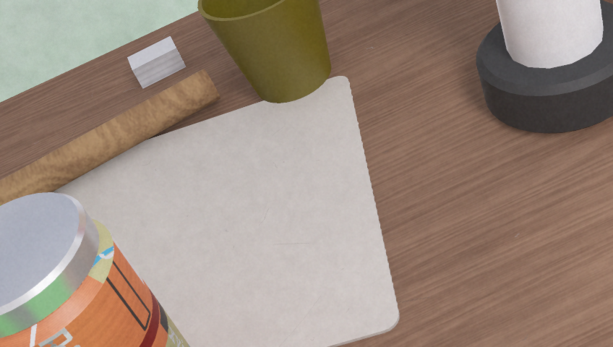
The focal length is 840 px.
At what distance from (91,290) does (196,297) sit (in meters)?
0.15

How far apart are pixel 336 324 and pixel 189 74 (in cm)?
30.2

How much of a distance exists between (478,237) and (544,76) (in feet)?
0.32

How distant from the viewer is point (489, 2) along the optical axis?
59.7 centimetres

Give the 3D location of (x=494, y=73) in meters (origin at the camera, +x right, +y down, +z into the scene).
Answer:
(0.107, -0.057, 0.479)

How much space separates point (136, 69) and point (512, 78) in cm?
31.4

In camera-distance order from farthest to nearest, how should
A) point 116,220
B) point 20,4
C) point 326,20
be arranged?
1. point 20,4
2. point 326,20
3. point 116,220

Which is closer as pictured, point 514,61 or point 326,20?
point 514,61

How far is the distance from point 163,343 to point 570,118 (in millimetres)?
251

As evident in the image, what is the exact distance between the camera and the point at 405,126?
52.7cm

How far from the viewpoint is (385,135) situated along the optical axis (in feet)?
1.73

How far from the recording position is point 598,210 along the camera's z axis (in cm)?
42.7

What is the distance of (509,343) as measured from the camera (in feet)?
1.27

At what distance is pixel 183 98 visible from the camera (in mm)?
597

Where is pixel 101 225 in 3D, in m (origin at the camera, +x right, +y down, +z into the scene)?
(-0.088, 0.022, 0.361)

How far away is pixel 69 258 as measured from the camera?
0.32 m

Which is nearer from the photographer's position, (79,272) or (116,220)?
(79,272)

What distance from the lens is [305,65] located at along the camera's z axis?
56.7 centimetres

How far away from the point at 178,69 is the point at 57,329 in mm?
378

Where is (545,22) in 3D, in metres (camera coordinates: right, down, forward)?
(0.127, -0.080, 0.447)

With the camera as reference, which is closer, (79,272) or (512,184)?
(79,272)

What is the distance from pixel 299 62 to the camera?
563 millimetres

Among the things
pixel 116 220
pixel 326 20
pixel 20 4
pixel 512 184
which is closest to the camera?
pixel 512 184
